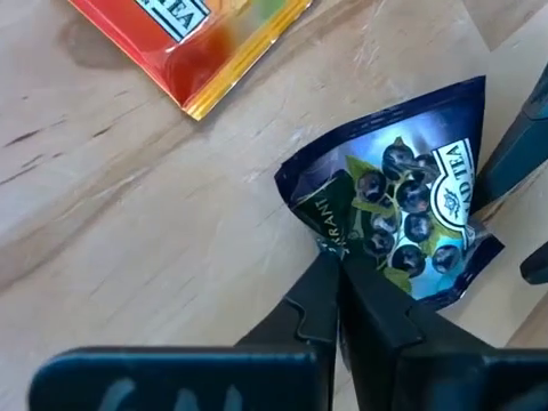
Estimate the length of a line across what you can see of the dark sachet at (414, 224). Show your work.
Real size ≈ 5.9 cm
Edge pixels: (374, 114), (444, 306)
Apparent size = √((444 − 374)² + (306 − 114)²) = 204 px
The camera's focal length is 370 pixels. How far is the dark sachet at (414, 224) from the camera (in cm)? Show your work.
Distance = focal length × real size / apparent size = 370 × 5.9 / 204 = 10.7 cm
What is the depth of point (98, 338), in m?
0.086
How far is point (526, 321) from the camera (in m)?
0.135
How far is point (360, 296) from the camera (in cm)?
7.9
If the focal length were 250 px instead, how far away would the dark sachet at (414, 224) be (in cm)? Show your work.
Distance = focal length × real size / apparent size = 250 × 5.9 / 204 = 7.2 cm
